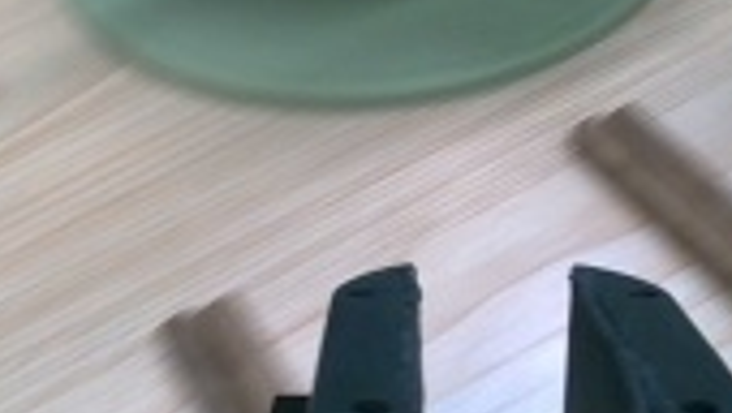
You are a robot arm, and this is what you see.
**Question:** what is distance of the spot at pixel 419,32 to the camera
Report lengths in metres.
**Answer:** 0.205

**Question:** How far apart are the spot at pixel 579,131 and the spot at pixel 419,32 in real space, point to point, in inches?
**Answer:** 1.8

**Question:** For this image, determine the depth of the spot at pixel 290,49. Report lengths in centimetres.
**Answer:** 20.5

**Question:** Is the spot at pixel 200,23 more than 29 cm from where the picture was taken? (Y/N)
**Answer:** N

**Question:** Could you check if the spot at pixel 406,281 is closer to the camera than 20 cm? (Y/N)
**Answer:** Y

